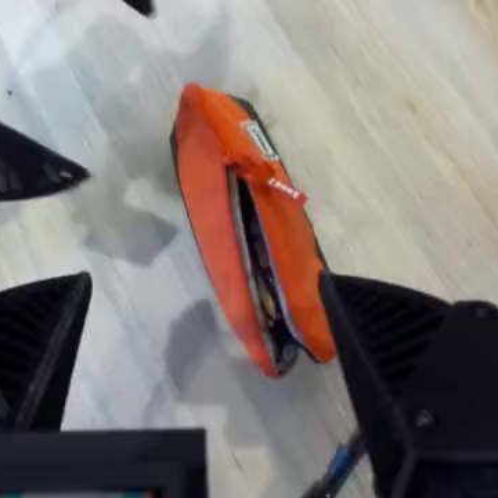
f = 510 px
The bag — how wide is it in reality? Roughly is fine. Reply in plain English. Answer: Somewhere near 0.08m.
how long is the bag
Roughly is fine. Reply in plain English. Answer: About 0.22m, I think.
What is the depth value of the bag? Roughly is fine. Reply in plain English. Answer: Approximately 0.37m.
